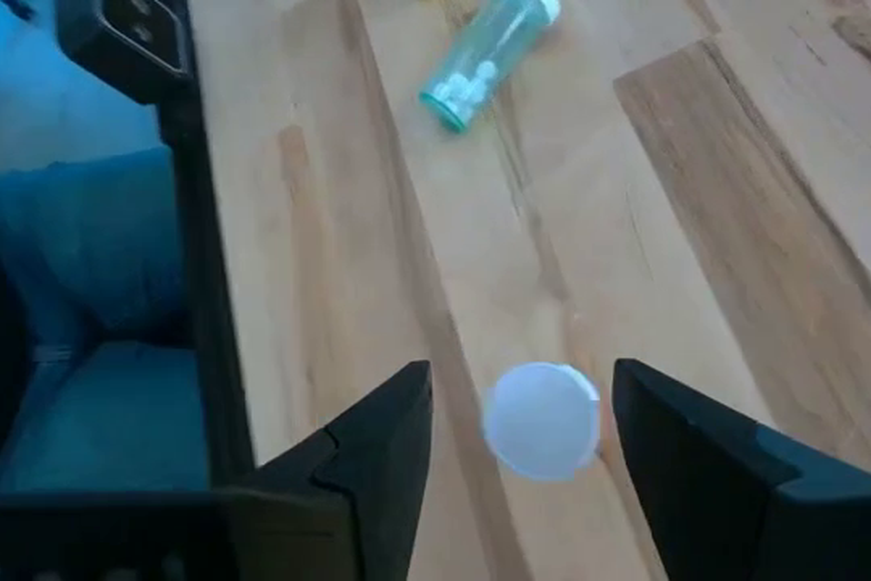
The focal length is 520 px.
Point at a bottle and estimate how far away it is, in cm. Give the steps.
Pixel: (494, 41)
Opposite edges: (461, 29), (511, 70)
Apparent size = √((511 − 461)² + (70 − 29)²) = 65 px
Real size ≈ 2.6 cm
Distance = focal length × real size ÷ apparent size = 520 × 2.6 ÷ 65 = 20.8 cm
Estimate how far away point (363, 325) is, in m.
0.20
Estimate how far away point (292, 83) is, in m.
0.25
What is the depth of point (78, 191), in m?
0.55
